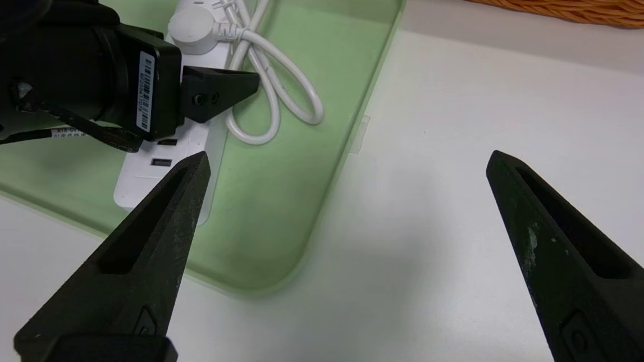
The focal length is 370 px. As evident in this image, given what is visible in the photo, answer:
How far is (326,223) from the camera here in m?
0.225

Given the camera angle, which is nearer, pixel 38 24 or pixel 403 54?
pixel 38 24

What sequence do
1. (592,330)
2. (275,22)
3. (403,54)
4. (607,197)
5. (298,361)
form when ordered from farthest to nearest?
(275,22) > (403,54) > (607,197) > (298,361) > (592,330)

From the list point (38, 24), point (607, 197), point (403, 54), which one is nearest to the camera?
point (38, 24)

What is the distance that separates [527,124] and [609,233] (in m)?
0.079

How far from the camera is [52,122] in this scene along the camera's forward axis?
0.566 ft

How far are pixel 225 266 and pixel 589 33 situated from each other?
0.302m

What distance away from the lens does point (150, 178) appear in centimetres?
21.2

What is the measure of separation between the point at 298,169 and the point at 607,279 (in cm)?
18.4

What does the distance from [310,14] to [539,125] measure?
0.191 m

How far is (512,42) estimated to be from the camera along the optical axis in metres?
0.269

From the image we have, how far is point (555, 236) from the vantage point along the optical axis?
3.17 inches

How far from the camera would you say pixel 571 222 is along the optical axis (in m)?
0.085

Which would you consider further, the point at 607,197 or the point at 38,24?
the point at 607,197

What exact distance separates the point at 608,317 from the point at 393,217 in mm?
159

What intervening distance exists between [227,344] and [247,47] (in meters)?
0.184

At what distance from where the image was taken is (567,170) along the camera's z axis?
22.5 cm

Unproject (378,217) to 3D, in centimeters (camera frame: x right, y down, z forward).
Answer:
(3.4, 2.2, 22.4)

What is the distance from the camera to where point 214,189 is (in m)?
0.238

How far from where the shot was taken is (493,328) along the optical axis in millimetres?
193

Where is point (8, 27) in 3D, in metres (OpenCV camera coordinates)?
(-0.116, -0.057, 0.131)

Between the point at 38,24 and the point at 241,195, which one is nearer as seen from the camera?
the point at 38,24

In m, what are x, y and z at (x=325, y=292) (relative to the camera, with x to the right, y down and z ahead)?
(0.002, 0.064, 0.208)
